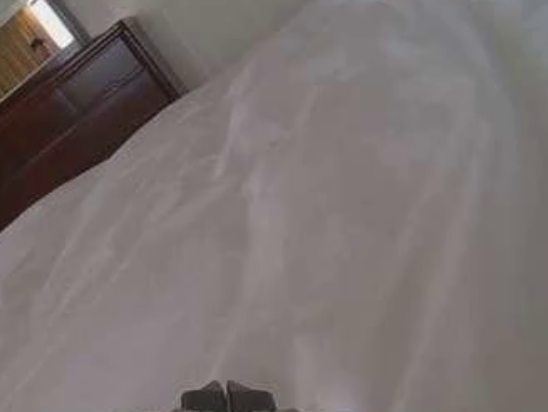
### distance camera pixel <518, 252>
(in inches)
9.5 inches

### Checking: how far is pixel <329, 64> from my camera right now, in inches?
27.8 inches

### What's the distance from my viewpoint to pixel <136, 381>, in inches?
15.3 inches

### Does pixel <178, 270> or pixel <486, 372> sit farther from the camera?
Pixel <178, 270>

